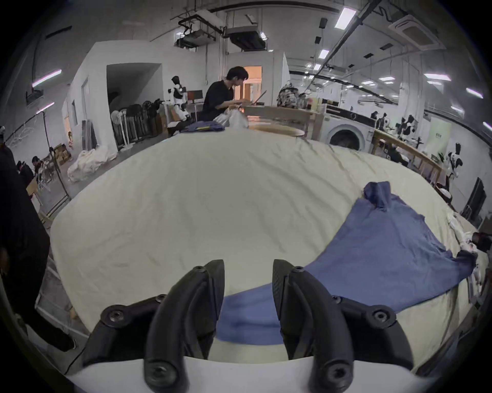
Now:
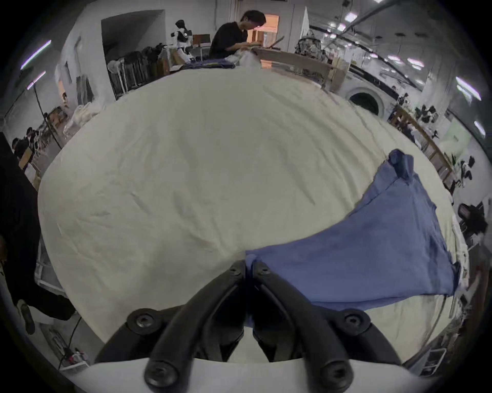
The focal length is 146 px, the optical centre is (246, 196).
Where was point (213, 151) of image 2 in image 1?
[207, 218]
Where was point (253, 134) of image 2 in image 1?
[238, 201]
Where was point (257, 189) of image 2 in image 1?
[241, 246]
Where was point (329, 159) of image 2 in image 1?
[301, 212]
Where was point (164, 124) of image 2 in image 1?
[167, 193]
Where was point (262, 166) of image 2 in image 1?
[244, 228]
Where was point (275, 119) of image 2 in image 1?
[256, 184]
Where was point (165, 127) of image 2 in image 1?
[169, 196]
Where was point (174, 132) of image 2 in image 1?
[176, 201]
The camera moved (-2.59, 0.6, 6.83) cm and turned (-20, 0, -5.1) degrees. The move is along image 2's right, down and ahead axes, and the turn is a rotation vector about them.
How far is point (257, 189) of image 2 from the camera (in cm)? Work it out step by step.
Same point in image 1: (241, 246)
Lens distortion: small
Corrected for the turn = (241, 246) rotated by (20, 0, 5.1) degrees = (239, 193)
Shift in x = 239 - 257 = -18 px
Pixels from centre = 239 - 246 = -7 px
Depth = (focal length * move right - pixels from centre * move ahead) / shift = (146 * (-2.59) - (-7) * 6.83) / (-18) = (-378.14 - (-47.81)) / (-18) = -330.33 / (-18) = 18.4 cm
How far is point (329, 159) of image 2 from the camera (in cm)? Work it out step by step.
Same point in image 1: (301, 212)
Lens distortion: too large to triangulate
Depth by eye ~ 22.6 cm
